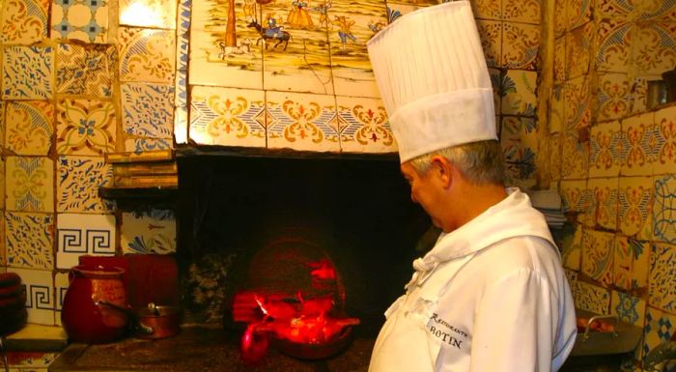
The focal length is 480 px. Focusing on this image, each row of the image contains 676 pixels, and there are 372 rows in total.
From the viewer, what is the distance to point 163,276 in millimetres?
1906

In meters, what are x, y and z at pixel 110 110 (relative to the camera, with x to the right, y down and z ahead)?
(-0.91, -0.30, 1.93)

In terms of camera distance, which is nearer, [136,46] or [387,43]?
[387,43]

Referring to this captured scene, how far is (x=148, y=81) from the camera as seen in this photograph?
1.93 meters

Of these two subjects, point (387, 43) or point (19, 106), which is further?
point (19, 106)

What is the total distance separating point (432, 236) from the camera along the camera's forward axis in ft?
6.48

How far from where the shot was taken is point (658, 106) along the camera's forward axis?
4.94ft

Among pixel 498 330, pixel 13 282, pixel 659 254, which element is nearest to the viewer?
pixel 498 330

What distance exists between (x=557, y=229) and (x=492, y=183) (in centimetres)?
118

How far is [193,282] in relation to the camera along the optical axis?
1921 mm

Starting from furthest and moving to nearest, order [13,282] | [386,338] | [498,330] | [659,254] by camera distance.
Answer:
[13,282] > [659,254] > [386,338] > [498,330]

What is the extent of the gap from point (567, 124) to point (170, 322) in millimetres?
1762

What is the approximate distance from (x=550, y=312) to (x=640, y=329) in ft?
3.21

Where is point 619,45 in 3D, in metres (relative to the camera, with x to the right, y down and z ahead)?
(1.05, -0.52, 1.79)

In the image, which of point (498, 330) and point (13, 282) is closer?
point (498, 330)

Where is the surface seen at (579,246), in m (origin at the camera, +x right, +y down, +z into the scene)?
(0.94, 0.24, 1.88)

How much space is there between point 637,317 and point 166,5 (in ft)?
6.77

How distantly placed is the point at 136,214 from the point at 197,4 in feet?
2.80

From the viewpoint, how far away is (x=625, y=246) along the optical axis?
1.62 m

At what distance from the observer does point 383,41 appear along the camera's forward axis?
1.14 meters

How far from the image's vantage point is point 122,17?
192cm

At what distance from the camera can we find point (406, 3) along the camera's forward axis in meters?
1.83

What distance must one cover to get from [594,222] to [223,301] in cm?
146
